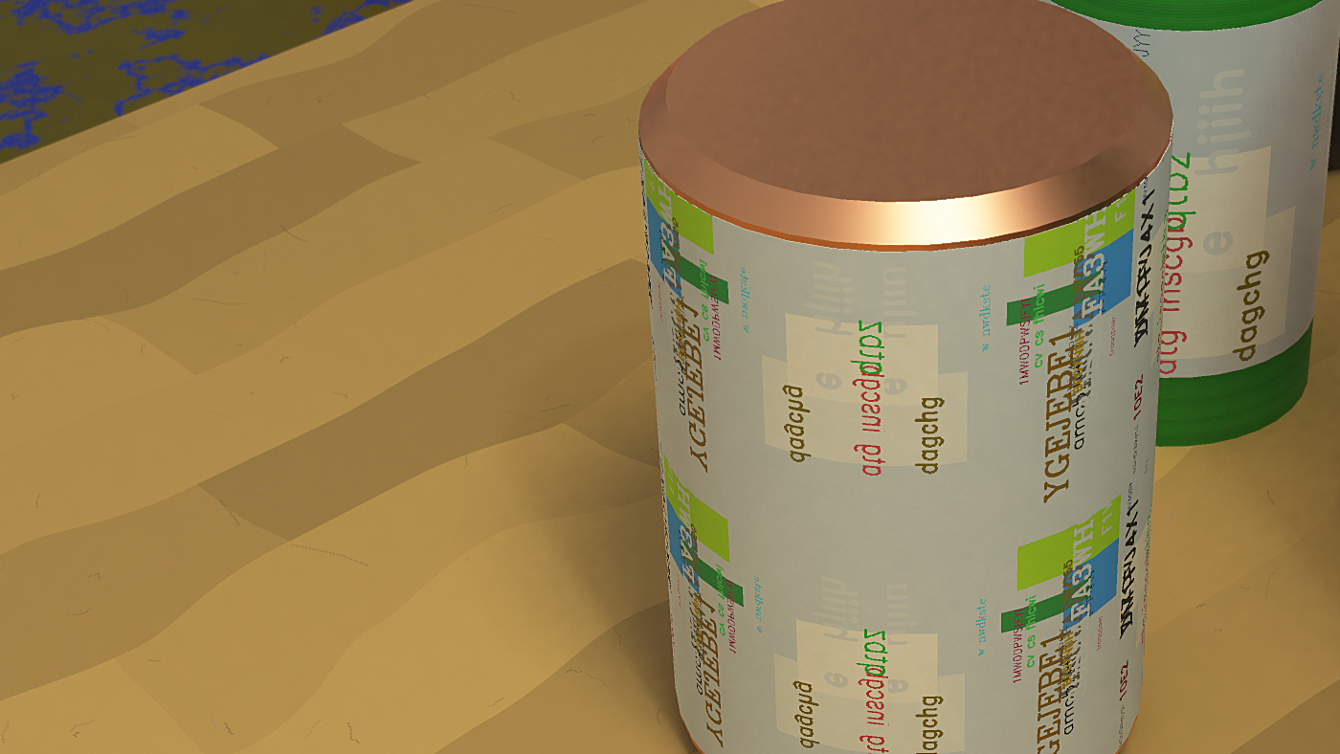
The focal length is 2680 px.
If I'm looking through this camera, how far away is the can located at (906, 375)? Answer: approximately 0.353 meters
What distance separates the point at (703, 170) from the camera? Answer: approximately 0.356 meters
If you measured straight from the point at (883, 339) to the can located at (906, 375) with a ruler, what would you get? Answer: approximately 0.006 meters
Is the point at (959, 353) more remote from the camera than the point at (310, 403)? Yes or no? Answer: no
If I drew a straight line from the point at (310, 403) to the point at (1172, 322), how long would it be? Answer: approximately 0.163 meters
